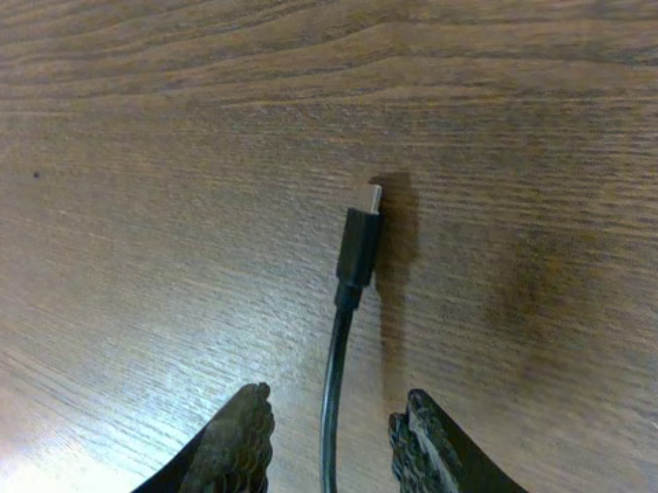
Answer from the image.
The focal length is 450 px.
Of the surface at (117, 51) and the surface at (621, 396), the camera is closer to the surface at (621, 396).
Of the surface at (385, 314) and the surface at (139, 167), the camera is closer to the surface at (385, 314).
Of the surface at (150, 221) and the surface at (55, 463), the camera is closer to the surface at (150, 221).
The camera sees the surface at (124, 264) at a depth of 7.6 inches.
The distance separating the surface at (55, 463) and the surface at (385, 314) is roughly 10.3 inches.
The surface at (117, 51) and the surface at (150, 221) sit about 2.6 inches from each other.
